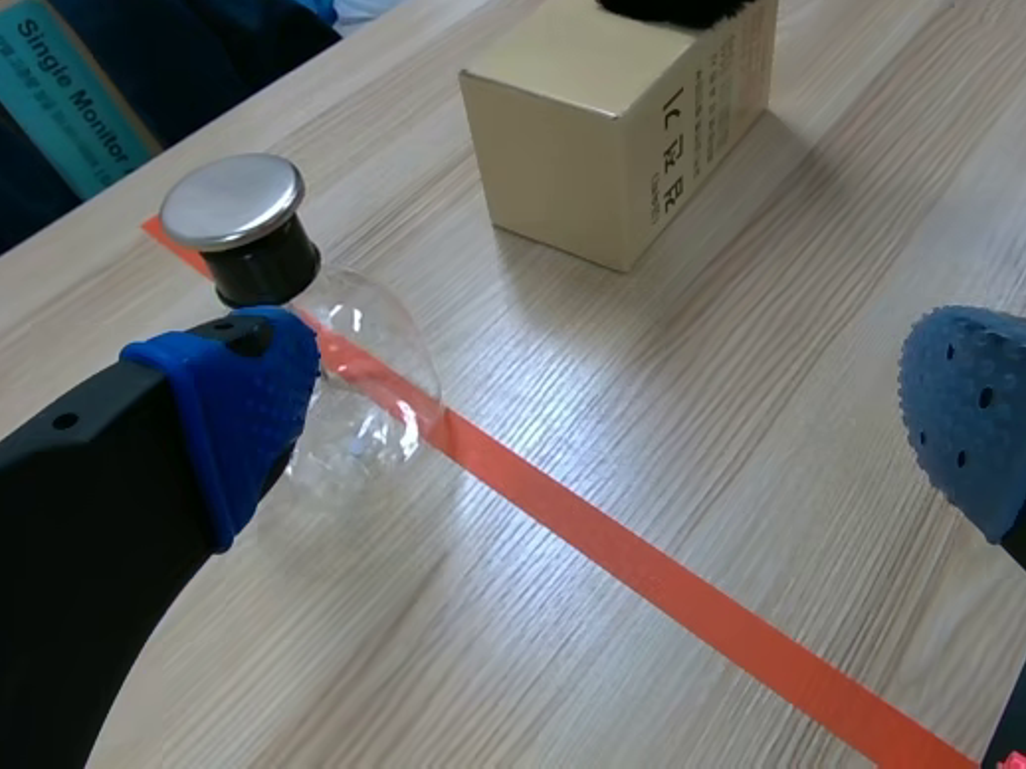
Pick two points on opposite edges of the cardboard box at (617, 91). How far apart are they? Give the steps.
True size ~ 13.3 cm
Edges: (530, 15), (709, 171)
Size in the image = sqrt((709 - 530)**2 + (171 - 15)**2) = 237 px
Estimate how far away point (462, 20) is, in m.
0.63
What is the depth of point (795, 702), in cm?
27.7
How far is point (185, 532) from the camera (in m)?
0.09
